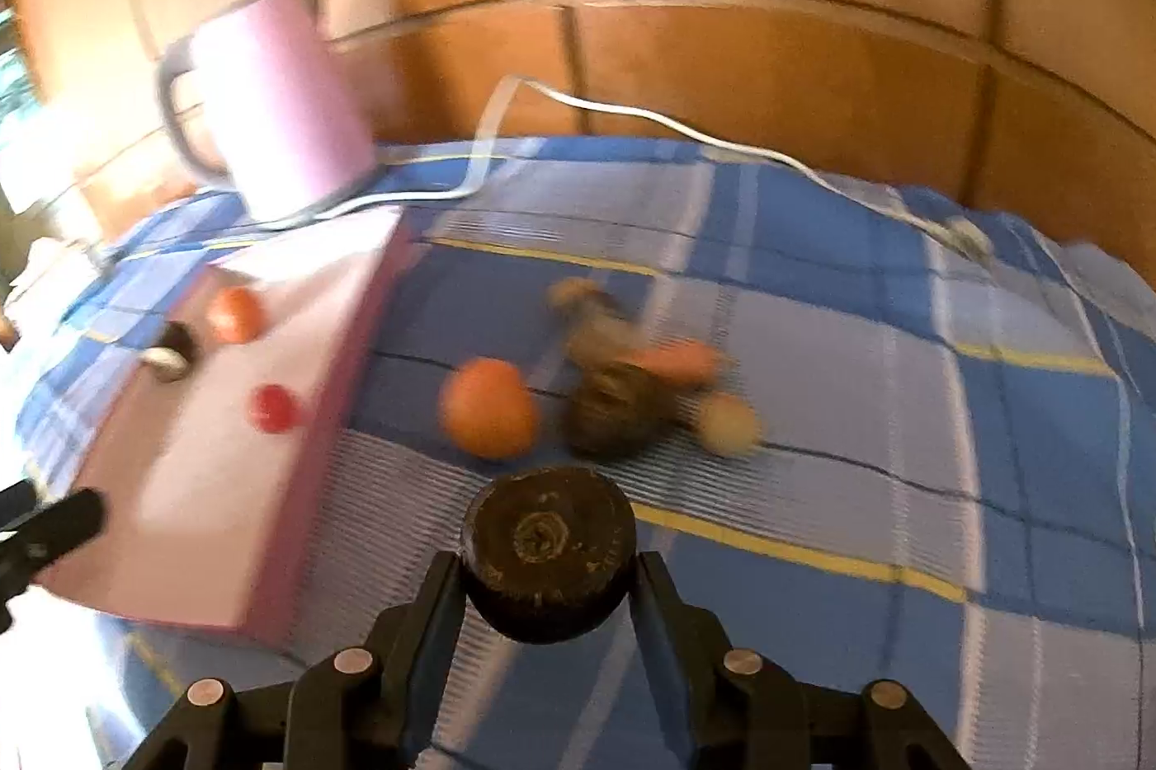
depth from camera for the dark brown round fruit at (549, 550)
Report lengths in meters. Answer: 0.108 meters
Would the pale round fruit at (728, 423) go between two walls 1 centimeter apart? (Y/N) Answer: N
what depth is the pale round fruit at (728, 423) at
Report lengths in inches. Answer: 7.3 inches
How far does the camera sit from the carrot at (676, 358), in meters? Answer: 0.214 meters
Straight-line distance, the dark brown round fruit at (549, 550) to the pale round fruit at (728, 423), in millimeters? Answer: 108 millimeters
